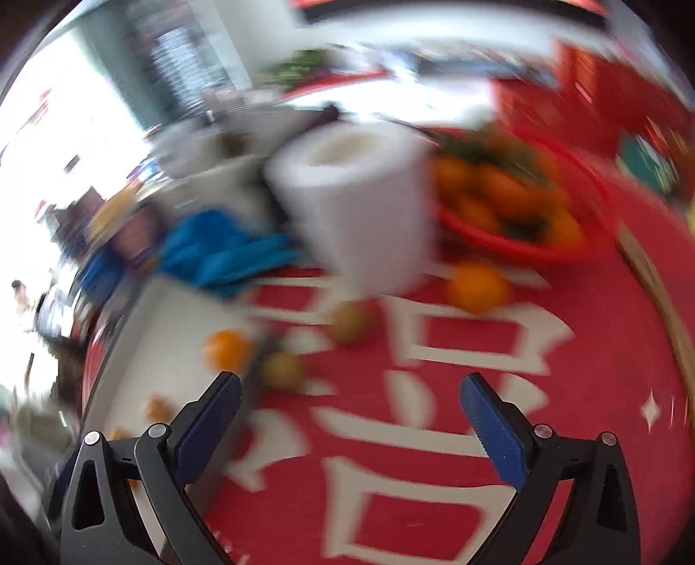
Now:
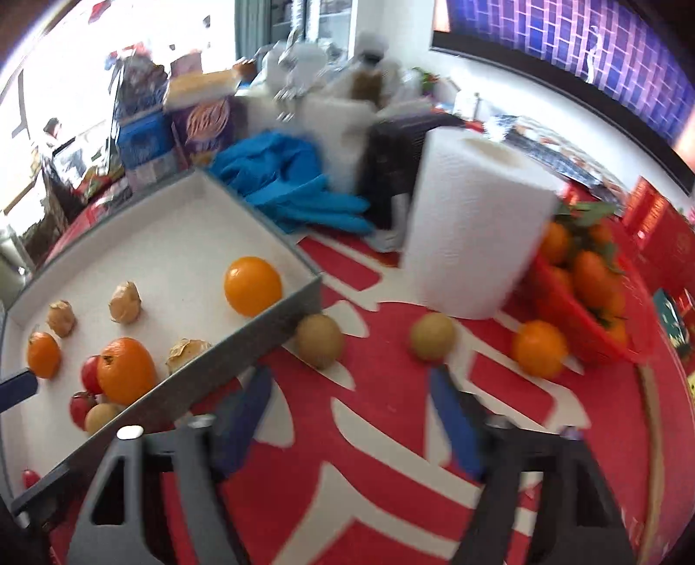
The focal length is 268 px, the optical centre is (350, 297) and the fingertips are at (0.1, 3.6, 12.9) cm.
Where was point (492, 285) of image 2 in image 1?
[402, 252]
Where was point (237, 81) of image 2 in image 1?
[139, 191]
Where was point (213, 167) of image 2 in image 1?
[162, 267]
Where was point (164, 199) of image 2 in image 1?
[141, 313]
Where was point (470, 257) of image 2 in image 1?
[361, 247]
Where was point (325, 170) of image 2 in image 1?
[241, 224]
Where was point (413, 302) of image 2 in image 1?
[348, 297]
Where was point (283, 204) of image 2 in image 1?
[223, 273]
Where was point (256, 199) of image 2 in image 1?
[202, 278]
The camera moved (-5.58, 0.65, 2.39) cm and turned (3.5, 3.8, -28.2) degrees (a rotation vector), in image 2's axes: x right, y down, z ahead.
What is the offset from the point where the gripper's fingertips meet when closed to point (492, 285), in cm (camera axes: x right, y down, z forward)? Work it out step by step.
Match in image 1: (402, 252)
Lens distortion: too large to triangulate
Depth by eye: about 14.1 cm
Right of the camera: about 8.3 cm
Down from the camera: about -0.7 cm
Offset = (right, down, depth) - fingertips = (8.3, -0.7, 14.1) - (0.1, 3.6, 12.9) = (8.2, -4.3, 1.2) cm
Would the fingertips close on that exact spot? no
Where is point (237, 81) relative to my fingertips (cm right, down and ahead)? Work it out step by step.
Match in image 1: (139, 191)
Lens distortion: too large to triangulate
Depth by eye: about 17.4 cm
Right of the camera: about -10.6 cm
Down from the camera: about -20.3 cm
Offset = (right, down, depth) - fingertips = (-10.6, -20.3, 17.4) - (0.1, 3.6, 12.9) = (-10.7, -23.9, 4.5) cm
Would the fingertips close on that exact spot? no
